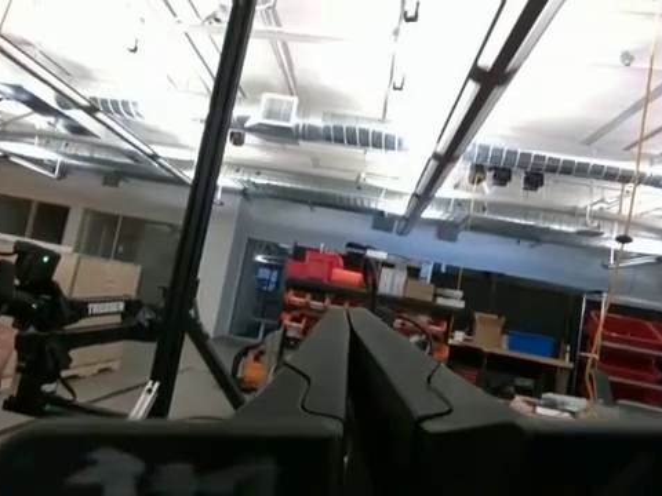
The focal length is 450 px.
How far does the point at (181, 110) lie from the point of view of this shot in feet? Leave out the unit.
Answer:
11.1
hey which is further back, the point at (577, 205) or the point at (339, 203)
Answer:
point at (339, 203)
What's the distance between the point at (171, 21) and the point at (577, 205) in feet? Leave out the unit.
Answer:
11.4
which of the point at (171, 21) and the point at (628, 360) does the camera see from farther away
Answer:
point at (628, 360)
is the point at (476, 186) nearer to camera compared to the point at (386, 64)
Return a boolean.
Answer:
False
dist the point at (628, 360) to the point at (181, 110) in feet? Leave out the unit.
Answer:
13.0
